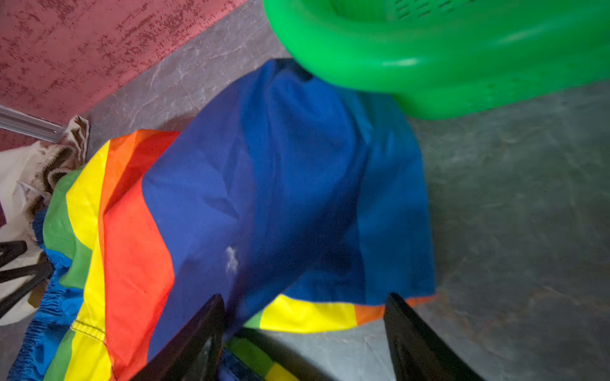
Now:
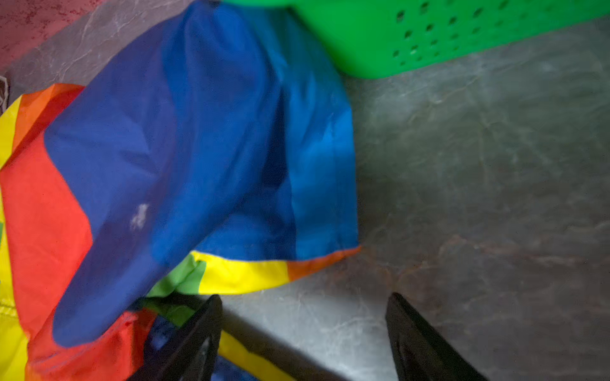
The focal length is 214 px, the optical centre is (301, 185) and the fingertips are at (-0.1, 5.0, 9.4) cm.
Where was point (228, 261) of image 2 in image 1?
[293, 300]
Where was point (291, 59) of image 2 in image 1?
[375, 121]
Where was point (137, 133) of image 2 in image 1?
[218, 180]
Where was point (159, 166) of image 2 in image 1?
[239, 210]
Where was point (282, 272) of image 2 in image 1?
[350, 315]
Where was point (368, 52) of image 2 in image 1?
[438, 102]
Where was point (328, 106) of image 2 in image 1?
[403, 157]
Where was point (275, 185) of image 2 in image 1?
[345, 230]
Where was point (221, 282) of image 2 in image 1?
[283, 319]
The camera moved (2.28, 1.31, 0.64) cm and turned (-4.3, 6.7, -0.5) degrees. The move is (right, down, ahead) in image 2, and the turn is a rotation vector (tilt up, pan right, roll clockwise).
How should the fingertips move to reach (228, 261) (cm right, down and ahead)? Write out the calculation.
Match in image 1: (293, 300)
Lens distortion: small
Corrected for the turn = (293, 300) rotated by (4.3, -6.7, 0.5) degrees = (268, 281)
Disparity in x = 268 - 228 = 40 px
Pixels from centre = 268 - 301 = -33 px
Depth = (focal length × move right - pixels from centre × move ahead) / disparity = (214 × 2.28 - (-33) × 0.64) / 40 = (487.92 - (-21.12)) / 40 = 509.04 / 40 = 12.7 cm
Right of the camera ≈ -4.3 cm
Down from the camera ≈ 4.2 cm
Offset = (right, down, depth) - fingertips = (-4.3, 4.2, 12.7) - (-0.1, 5.0, 9.4) = (-4.2, -0.8, 3.3) cm
If I closed now, would that point be between the fingertips? no
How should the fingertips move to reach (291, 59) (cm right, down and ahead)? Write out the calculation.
Match in image 1: (375, 121)
Lens distortion: small
Corrected for the turn = (375, 121) rotated by (4.3, -6.7, 0.5) degrees = (350, 106)
Disparity in x = 350 - 291 = 59 px
Pixels from centre = 350 - 301 = 49 px
Depth = (focal length × move right - pixels from centre × move ahead) / disparity = (214 × 2.28 - 49 × 0.64) / 59 = (487.92 - 31.36) / 59 = 456.56 / 59 = 7.7 cm
Right of the camera ≈ -0.3 cm
Down from the camera ≈ -4.2 cm
Offset = (right, down, depth) - fingertips = (-0.3, -4.2, 7.7) - (-0.1, 5.0, 9.4) = (-0.2, -9.2, -1.7) cm
If I closed now, would that point be between the fingertips? no
